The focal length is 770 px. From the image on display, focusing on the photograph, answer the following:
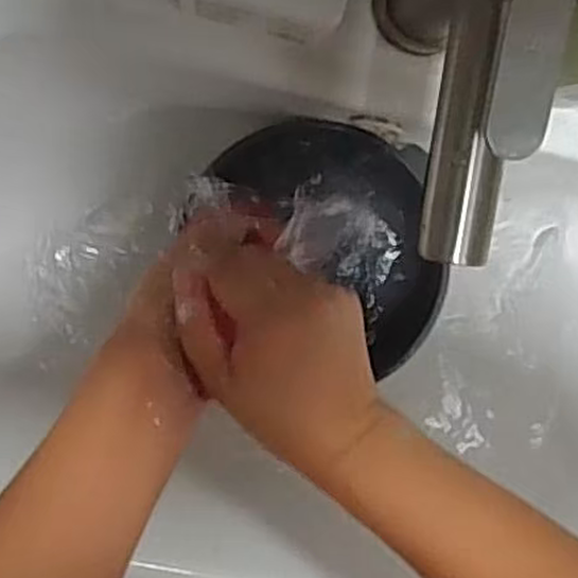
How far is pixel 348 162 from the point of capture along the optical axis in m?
0.495

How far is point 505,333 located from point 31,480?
0.355m

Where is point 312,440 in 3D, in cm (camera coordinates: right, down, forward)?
(1.0, 6.7, 34.5)

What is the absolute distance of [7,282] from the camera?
47.3 cm

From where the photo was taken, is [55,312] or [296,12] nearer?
[296,12]

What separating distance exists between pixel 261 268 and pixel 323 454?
0.087 metres

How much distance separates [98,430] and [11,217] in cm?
18.7

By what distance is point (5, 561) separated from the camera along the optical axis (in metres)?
0.293

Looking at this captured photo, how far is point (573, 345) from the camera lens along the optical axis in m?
0.537

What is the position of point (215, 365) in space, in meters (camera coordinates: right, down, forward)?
(-0.033, 0.034, 0.348)

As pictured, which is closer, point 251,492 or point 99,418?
point 99,418

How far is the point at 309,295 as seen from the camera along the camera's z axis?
13.61 inches

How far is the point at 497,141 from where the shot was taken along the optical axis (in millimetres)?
267

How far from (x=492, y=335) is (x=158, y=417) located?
11.49 inches

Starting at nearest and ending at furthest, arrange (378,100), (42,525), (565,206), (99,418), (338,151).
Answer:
(42,525), (99,418), (378,100), (338,151), (565,206)

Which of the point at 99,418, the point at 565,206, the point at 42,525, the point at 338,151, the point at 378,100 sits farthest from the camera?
the point at 565,206

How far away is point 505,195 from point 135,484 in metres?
0.350

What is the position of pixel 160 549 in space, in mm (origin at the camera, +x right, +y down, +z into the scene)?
(-75, 152, 452)

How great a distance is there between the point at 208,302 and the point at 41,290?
0.641ft

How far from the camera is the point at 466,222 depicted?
311 millimetres

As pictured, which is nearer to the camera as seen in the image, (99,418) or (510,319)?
(99,418)

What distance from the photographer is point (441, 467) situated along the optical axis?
14.02 inches

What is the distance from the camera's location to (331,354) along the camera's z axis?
345 millimetres
